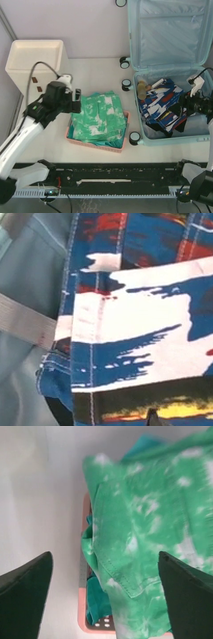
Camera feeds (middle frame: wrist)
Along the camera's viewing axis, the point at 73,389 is 290 mm out.
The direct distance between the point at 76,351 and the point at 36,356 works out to 63 mm.
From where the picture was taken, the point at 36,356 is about 350 mm away.
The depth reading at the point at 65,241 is 339 mm.
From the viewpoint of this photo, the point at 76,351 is 297 mm away.
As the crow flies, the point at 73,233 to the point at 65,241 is 9 mm.
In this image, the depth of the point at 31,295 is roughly 330 mm.
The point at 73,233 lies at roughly 336 mm from the camera.
